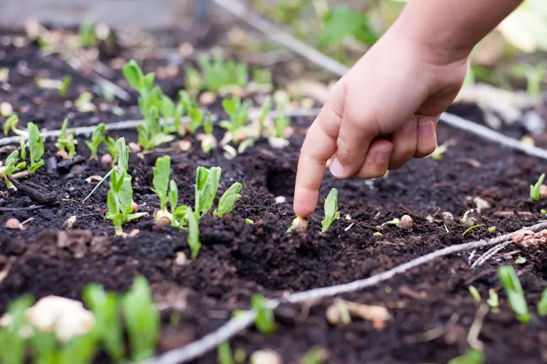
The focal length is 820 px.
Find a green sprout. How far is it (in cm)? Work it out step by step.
Pixel: (121, 191)
Endpoints: (121, 138), (121, 235)
Size in pixels = 235 - 138 = 97 px
True size: about 5.4 cm
Depth = focal length * true size / size in pixels = 820 * 5.4 / 97 = 45.6 cm
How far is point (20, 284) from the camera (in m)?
0.407
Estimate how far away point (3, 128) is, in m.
0.583
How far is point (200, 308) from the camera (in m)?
0.393
